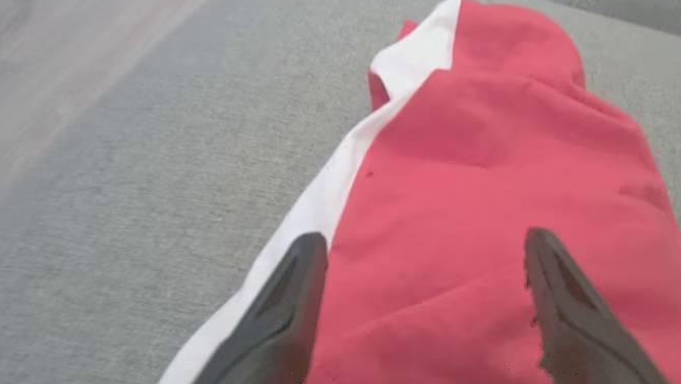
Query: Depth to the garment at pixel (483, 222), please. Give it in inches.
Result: 5.4 in
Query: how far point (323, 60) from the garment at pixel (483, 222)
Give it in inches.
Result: 5.9 in
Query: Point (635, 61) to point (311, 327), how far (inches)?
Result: 10.6 in
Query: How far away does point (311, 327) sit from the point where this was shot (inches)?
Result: 3.5 in
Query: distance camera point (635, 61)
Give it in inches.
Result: 10.5 in
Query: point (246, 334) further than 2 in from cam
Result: Yes
